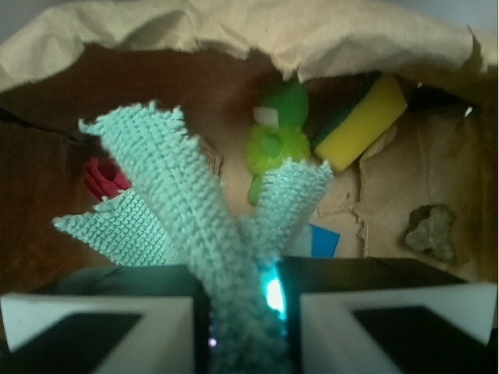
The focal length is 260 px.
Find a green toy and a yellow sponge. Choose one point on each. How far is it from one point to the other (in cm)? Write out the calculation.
Green toy: at (277, 139), depth ≈ 16.0 cm
Yellow sponge: at (378, 105), depth ≈ 14.9 cm
Offset in the image plane ≈ 6.2 cm
Depth offset = 16.0 − 14.9 = 1.1 cm
Distance = √(offset in the image plane² + depth offset²) = √(6.2² + 1.1²) = 6.3 cm
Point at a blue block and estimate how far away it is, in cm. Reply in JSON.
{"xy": [324, 239], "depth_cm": 17.7}
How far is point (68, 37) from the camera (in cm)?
7.4
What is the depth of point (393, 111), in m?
0.15
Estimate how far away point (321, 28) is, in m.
0.08
